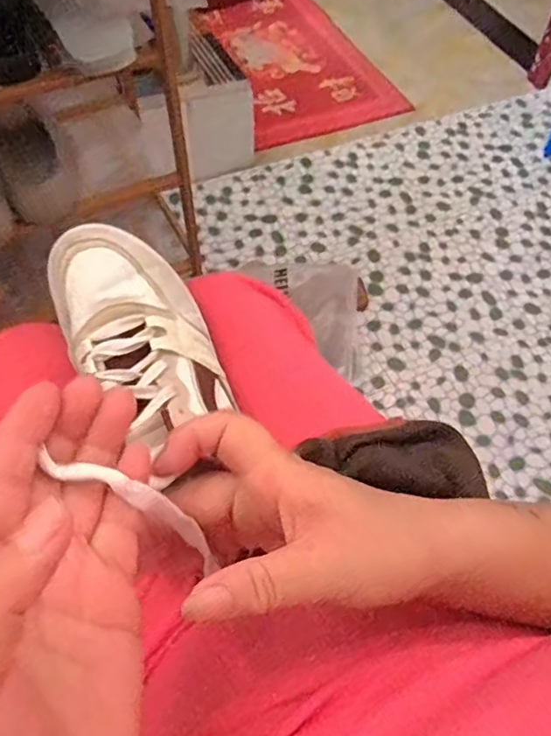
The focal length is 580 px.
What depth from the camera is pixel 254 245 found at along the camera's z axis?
1.145 metres

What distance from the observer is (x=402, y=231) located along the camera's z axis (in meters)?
1.180

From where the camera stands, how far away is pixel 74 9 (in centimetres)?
67.9

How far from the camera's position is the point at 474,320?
41.40 inches

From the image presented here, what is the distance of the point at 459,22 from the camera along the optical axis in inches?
66.96

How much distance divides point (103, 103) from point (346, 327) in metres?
0.507

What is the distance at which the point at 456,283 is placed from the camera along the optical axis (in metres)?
1.096

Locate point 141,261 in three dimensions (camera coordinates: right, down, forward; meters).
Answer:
(-0.096, -0.077, 0.427)

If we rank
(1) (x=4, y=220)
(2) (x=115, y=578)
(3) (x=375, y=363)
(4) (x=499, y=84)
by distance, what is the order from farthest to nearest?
1. (4) (x=499, y=84)
2. (3) (x=375, y=363)
3. (1) (x=4, y=220)
4. (2) (x=115, y=578)

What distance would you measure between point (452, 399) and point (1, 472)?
0.851 meters

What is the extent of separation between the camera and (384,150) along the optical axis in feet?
4.386

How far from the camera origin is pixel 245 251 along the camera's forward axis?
1134mm

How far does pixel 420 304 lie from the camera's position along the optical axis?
1072 millimetres

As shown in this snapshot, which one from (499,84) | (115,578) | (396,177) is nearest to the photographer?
(115,578)

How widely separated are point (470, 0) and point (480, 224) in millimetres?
1062

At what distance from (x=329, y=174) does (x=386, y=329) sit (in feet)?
1.425

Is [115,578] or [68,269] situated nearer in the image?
[115,578]

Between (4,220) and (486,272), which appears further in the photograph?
(486,272)

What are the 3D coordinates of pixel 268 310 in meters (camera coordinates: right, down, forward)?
(-0.006, -0.053, 0.539)

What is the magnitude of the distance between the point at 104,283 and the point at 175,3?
0.474 meters

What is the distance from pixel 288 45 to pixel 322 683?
185.3cm

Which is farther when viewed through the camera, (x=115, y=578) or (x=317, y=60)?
(x=317, y=60)

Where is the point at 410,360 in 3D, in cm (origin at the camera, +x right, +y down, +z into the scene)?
(23.5, -1.2, 100.1)
